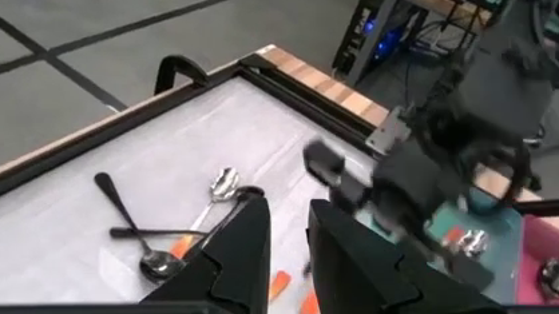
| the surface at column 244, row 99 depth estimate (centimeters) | 78.6 |
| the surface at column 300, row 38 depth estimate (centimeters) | 307.5 |
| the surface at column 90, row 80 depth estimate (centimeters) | 203.7 |
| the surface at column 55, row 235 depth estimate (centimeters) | 47.1 |
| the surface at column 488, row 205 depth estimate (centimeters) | 69.0 |
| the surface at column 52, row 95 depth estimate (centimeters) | 187.8 |
